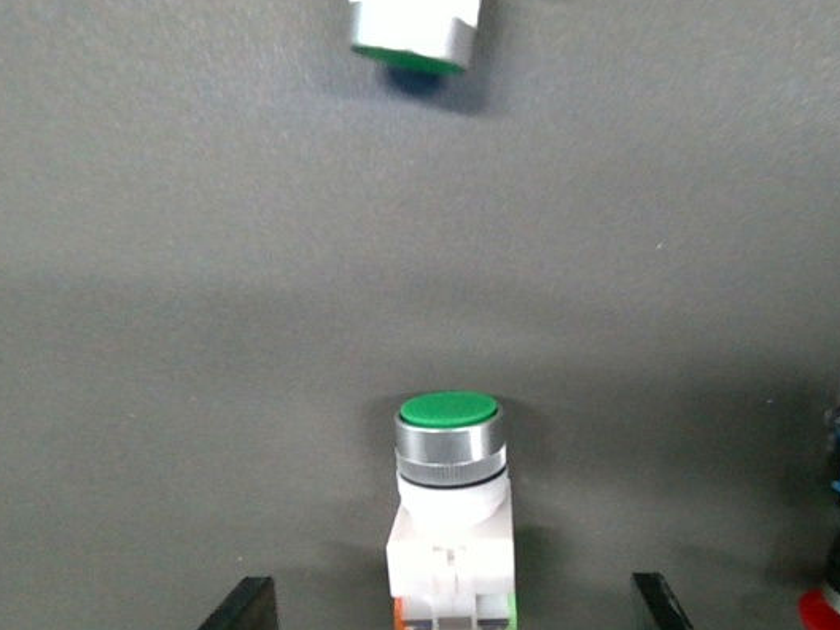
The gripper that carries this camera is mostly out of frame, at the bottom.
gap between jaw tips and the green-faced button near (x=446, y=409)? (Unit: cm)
5.7 centimetres
